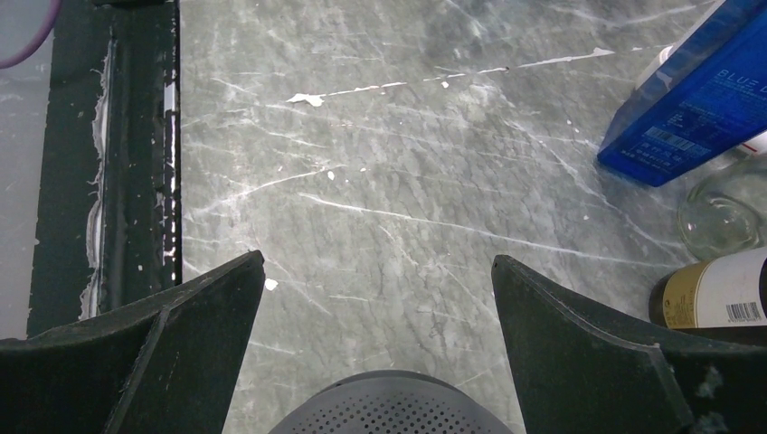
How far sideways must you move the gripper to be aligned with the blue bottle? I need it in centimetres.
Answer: 20.9 centimetres right
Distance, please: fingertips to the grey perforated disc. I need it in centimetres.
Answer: 12.5 centimetres
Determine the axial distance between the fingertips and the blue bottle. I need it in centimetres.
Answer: 14.0 centimetres
